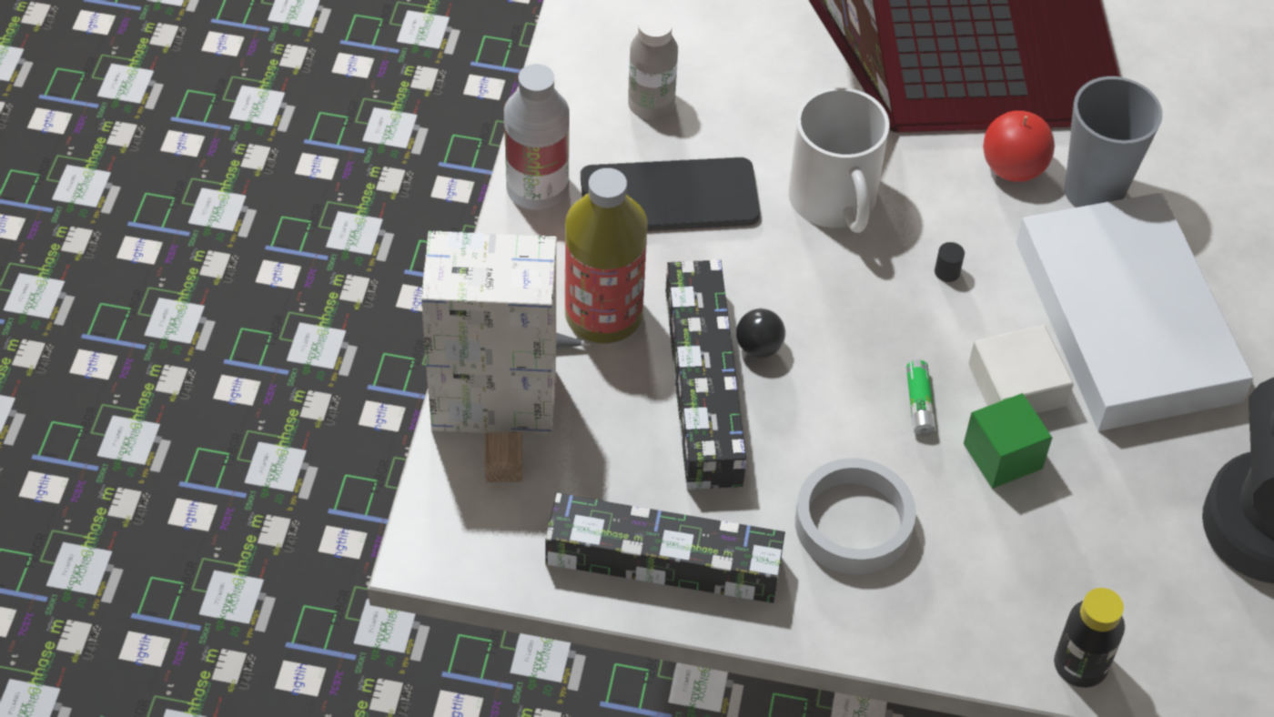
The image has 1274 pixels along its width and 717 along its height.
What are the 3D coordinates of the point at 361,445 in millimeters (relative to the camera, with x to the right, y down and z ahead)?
(-345, 109, 2967)

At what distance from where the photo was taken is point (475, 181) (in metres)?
3.220

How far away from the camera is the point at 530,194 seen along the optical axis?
6.746 feet

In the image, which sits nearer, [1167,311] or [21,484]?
[1167,311]

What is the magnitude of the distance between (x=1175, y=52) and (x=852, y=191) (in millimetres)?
387

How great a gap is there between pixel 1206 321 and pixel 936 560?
0.321m

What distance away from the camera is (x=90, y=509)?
2.901 metres

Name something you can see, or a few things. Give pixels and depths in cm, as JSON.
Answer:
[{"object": "battery", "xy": [920, 398], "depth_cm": 194.8}, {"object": "box", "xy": [664, 548], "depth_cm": 183.2}]

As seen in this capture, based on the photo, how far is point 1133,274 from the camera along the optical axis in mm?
2006

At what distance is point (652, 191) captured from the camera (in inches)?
81.86

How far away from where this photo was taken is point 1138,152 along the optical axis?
6.605 ft

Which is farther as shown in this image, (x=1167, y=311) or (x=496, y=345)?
(x=1167, y=311)

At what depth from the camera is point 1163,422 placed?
1963 millimetres

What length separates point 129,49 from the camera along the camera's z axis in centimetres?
334.1

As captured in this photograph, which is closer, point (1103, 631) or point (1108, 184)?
point (1103, 631)

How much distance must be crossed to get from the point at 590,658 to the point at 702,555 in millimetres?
999

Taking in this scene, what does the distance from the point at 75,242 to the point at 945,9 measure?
1400 mm

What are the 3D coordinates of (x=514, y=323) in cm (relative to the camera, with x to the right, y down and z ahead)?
(-9.4, -2.7, 181.1)
